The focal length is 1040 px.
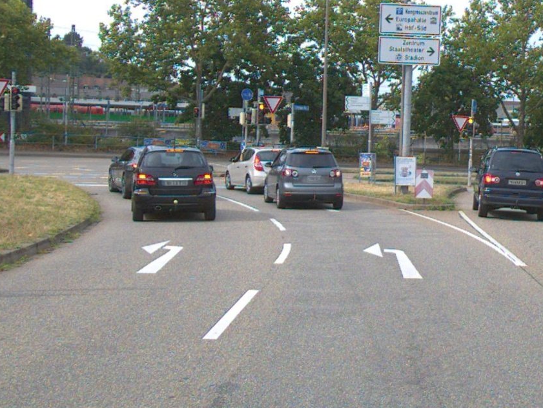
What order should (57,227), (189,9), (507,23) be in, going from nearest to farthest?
(57,227), (189,9), (507,23)

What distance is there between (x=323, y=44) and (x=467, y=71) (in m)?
10.1

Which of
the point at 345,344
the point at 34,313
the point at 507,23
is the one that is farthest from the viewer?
the point at 507,23

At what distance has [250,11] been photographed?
63.6 meters

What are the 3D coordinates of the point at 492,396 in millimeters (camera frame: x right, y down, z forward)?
(1397, 1163, 6525)

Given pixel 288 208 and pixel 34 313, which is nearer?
pixel 34 313

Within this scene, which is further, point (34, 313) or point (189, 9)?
point (189, 9)

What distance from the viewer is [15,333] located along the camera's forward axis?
8867mm

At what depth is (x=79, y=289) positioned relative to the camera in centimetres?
1154

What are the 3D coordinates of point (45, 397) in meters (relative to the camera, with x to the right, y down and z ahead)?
(-1.32, 1.09, 6.45)

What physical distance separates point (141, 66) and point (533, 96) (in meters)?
30.3

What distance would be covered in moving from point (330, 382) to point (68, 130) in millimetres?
58562

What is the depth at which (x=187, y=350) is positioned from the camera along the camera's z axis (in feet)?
26.5

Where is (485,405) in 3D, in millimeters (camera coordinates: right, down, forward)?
(1323, 1189, 6395)

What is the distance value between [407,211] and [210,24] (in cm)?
4254

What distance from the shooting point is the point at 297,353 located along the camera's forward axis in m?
8.10

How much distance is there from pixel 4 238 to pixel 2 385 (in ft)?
29.3

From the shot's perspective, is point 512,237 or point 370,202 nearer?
point 512,237

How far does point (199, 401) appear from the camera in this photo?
6.48 m

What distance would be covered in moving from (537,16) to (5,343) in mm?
66507

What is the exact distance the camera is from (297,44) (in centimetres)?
7096

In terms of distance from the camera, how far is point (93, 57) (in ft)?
209

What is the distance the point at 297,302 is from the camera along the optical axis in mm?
10645
